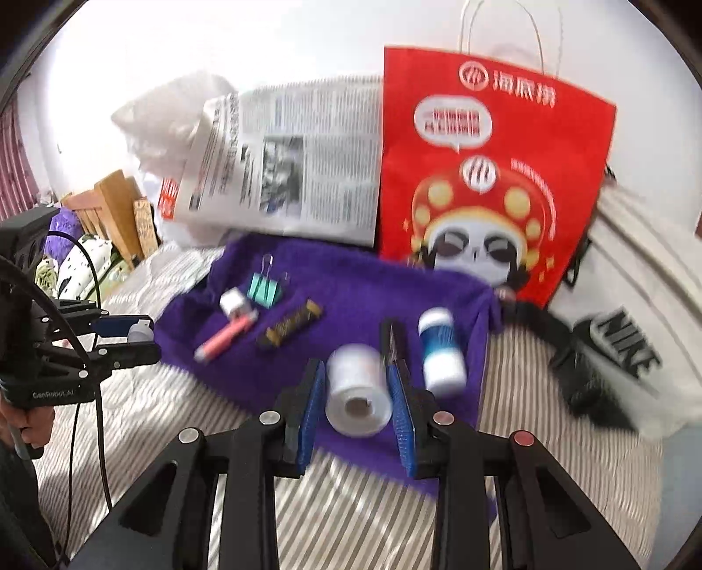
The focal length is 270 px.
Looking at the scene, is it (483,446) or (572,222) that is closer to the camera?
(483,446)

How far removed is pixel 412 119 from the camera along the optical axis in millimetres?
212

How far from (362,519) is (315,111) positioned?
1.266 ft

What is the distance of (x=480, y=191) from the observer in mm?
229

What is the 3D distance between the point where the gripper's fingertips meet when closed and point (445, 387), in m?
0.109

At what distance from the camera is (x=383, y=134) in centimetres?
23.5

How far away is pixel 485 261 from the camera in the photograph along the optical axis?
0.889 ft

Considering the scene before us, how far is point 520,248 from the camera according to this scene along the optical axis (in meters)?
0.245

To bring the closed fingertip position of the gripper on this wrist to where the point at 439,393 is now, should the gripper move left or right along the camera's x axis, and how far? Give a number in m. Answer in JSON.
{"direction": "right", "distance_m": 0.068}

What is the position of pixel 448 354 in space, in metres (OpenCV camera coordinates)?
(0.077, 0.047, 0.215)

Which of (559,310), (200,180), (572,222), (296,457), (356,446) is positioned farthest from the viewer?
(200,180)

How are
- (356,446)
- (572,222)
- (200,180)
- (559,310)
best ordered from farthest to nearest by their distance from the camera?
(200,180), (559,310), (572,222), (356,446)

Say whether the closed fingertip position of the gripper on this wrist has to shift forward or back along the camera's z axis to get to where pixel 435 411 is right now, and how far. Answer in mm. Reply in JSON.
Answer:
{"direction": "back", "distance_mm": 49}

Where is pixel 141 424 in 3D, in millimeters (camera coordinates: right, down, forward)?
(-228, 133, 192)

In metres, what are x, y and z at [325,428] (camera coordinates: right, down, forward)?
(-0.022, 0.092, 0.174)

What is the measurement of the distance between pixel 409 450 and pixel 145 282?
480 mm

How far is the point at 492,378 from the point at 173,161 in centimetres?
46.4

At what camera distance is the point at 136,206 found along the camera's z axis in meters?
0.616

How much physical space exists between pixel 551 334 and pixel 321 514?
29.6 cm

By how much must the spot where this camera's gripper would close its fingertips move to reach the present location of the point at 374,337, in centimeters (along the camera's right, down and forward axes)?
(1.7, 0.3, 14.2)

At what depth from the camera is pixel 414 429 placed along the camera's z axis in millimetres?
72

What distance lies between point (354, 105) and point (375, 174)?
81mm

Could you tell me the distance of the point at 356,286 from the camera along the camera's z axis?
322mm

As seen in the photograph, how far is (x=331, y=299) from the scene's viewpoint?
0.311m

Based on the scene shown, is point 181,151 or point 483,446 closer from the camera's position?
point 483,446

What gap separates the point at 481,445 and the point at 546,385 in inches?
9.39
